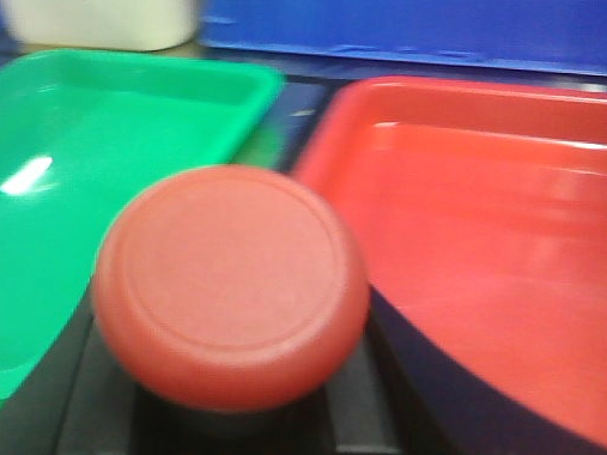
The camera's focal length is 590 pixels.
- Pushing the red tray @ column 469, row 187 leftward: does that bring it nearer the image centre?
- Yes.
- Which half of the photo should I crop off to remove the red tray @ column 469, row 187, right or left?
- Right.
